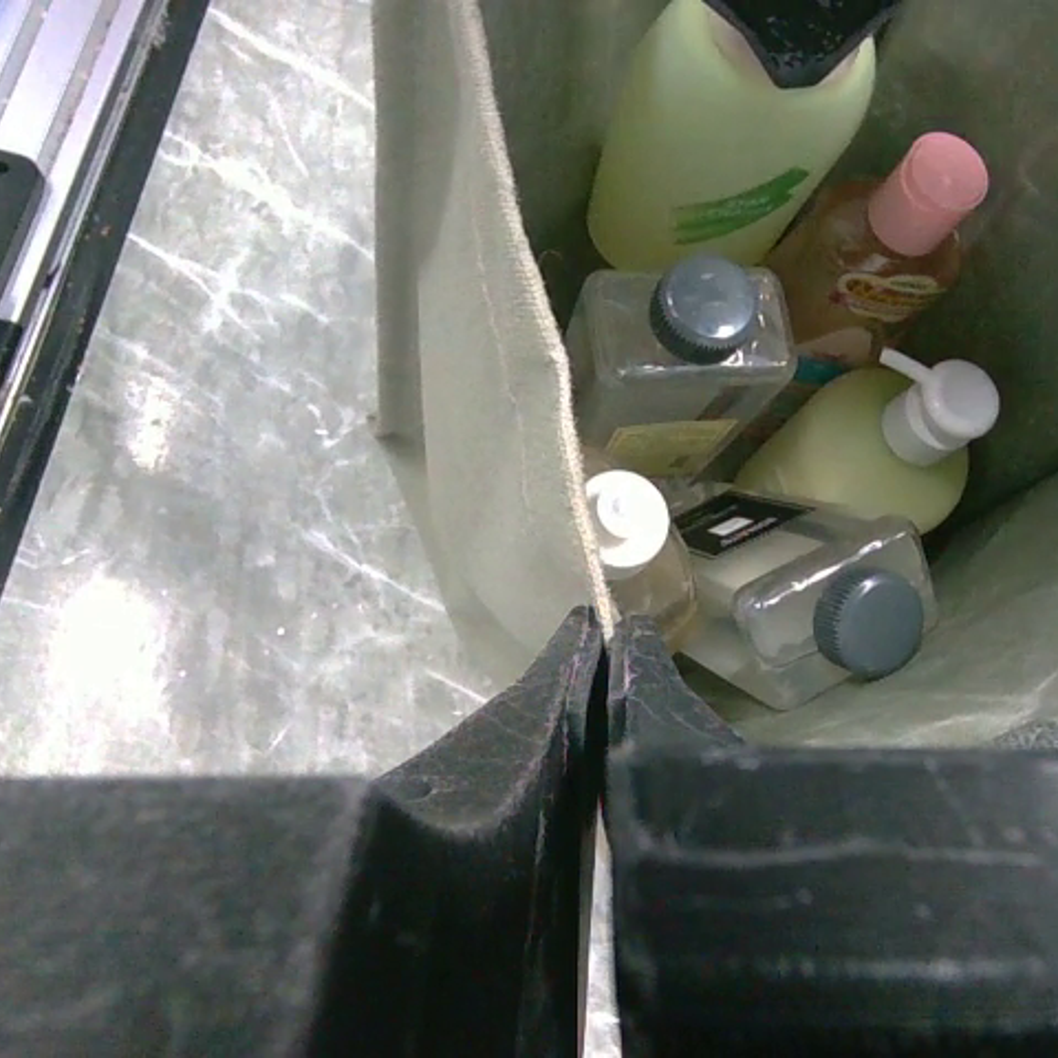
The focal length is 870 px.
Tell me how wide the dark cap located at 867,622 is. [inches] 1.4 inches
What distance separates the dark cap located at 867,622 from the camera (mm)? 279 millimetres
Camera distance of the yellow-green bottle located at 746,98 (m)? 0.249 metres
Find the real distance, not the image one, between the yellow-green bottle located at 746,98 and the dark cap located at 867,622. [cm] 16.3 centimetres
